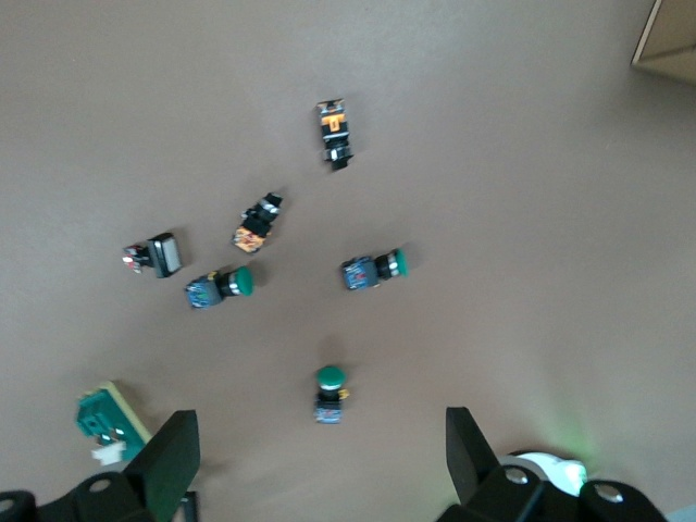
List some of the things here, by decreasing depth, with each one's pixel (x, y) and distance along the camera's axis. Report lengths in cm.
1. small toy robot: [330, 396], 58.7 cm
2. small toy robot: [362, 272], 52.7 cm
3. small toy robot: [206, 291], 52.3 cm
4. small toy robot: [161, 253], 50.4 cm
5. small toy robot: [255, 228], 50.3 cm
6. small toy robot: [334, 125], 46.6 cm

